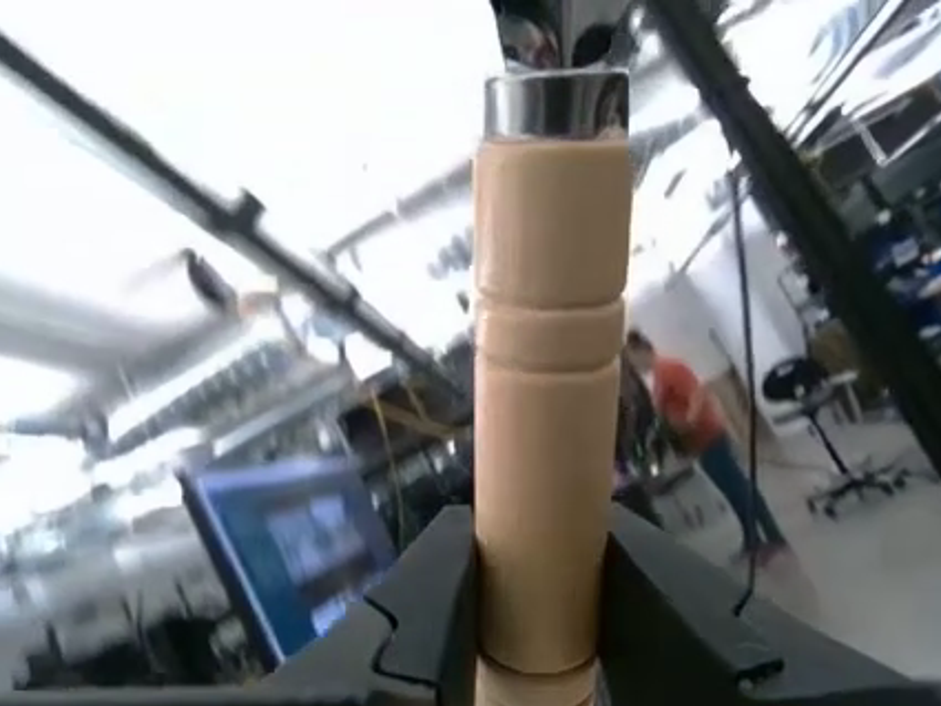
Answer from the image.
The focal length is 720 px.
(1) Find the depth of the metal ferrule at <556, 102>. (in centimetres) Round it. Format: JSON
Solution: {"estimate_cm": 7}
